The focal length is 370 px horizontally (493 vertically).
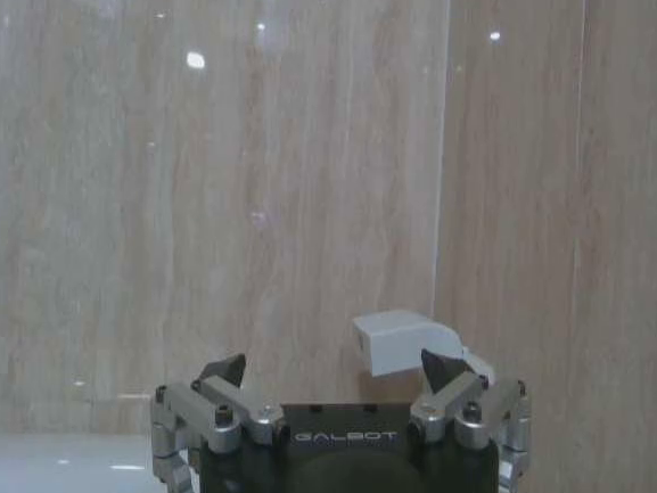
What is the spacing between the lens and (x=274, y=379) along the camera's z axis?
0.439m

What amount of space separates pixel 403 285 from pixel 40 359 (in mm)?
430

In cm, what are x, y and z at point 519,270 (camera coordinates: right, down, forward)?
(22.2, 2.1, 43.0)

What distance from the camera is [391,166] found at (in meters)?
0.503

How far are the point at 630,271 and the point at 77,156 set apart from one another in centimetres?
56.2

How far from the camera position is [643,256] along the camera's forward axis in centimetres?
29.3

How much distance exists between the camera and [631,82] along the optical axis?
316 millimetres

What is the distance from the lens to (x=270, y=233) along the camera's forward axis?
1.505 feet

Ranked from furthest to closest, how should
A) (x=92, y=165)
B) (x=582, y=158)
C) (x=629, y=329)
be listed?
(x=92, y=165), (x=582, y=158), (x=629, y=329)

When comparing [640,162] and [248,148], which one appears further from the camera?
[248,148]

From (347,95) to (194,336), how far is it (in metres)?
0.307

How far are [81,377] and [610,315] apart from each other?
526 mm

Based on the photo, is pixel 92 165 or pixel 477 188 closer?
pixel 92 165

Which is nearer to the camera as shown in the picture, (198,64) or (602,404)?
(602,404)

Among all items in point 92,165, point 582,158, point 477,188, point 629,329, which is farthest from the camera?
point 477,188

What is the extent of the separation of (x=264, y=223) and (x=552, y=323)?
0.329 m

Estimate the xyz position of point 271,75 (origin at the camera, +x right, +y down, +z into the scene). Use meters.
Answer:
(-0.076, -0.168, 0.483)

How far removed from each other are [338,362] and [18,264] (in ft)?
1.229

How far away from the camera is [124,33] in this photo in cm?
44.9

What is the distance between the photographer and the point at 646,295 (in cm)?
28.9

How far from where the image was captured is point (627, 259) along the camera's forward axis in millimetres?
305

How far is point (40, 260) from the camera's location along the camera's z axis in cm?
40.1

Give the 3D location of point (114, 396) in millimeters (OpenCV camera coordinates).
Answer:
(-241, 127, 401)
